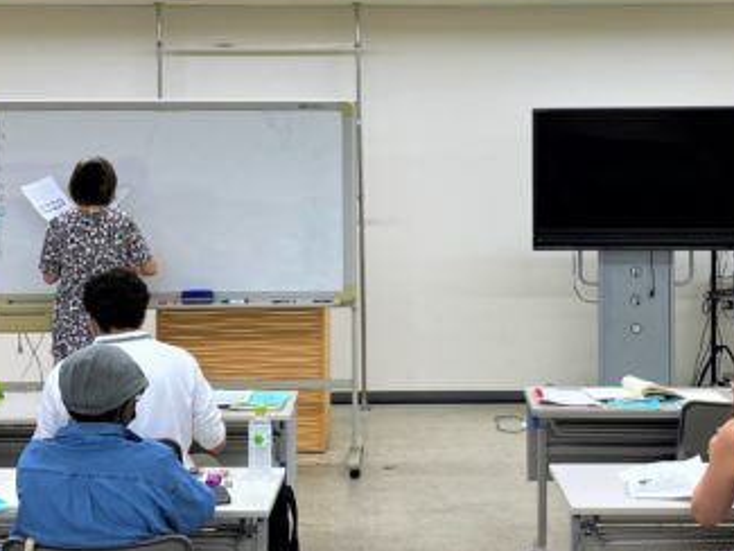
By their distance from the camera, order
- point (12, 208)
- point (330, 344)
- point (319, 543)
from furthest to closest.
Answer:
1. point (330, 344)
2. point (12, 208)
3. point (319, 543)

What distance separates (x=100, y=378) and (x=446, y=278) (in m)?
4.51

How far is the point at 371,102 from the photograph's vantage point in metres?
6.76

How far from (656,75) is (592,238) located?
1.55 metres

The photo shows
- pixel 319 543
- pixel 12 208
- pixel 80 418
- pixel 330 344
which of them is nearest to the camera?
pixel 80 418

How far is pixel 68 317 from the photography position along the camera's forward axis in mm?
4918

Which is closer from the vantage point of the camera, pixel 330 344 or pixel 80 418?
pixel 80 418

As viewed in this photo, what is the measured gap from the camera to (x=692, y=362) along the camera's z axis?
6.80 m

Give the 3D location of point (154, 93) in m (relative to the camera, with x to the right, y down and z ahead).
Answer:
(-1.35, -1.17, 6.76)

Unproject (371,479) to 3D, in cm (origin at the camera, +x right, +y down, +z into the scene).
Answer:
(3, 104, 551)

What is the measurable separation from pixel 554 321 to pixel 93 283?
4.17 meters

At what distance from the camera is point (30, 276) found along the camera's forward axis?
5447 millimetres

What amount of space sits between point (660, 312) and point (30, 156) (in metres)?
3.45

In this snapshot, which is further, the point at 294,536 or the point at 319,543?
the point at 319,543

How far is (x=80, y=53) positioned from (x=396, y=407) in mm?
3058

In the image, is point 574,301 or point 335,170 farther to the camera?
point 574,301

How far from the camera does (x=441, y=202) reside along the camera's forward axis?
6.84m

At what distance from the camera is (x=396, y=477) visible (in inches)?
218

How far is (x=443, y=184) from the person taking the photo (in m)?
6.84

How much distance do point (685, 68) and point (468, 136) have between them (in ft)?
4.81

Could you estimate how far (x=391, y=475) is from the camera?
5.58m

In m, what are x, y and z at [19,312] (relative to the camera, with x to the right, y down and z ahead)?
(-1.75, 0.18, 5.44)

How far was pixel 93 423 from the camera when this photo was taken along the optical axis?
257cm
